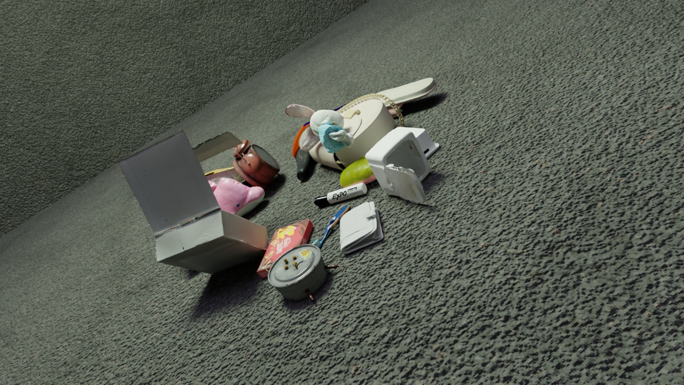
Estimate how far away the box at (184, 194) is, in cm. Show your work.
Endpoints: (172, 134), (226, 269)
Physical size ≈ 28.0 cm
Size in the image = √((226 - 172)² + (269 - 134)²) = 145 px
Focal length ≈ 490 px
Distance from the camera = focal length × physical size / size in the image = 490 × 28.0 / 145 = 94.6 cm
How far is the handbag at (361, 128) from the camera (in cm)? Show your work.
Endpoints: (318, 163), (384, 101)
Physical size ≈ 22.8 cm
Size in the image = √((384 - 318)² + (163 - 101)²) = 91 px
Distance from the camera = focal length × physical size / size in the image = 490 × 22.8 / 91 = 122.8 cm
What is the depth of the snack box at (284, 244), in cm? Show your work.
Endpoints: (256, 271), (312, 224)
Physical size ≈ 14.8 cm
Size in the image = √((312 - 256)² + (271 - 224)²) = 73 px
Distance from the camera = focal length × physical size / size in the image = 490 × 14.8 / 73 = 99.3 cm
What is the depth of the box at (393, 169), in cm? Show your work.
Endpoints: (388, 132), (423, 203)
Physical size ≈ 14.7 cm
Size in the image = √((423 - 388)² + (203 - 132)²) = 79 px
Distance from the camera = focal length × physical size / size in the image = 490 × 14.7 / 79 = 91.2 cm
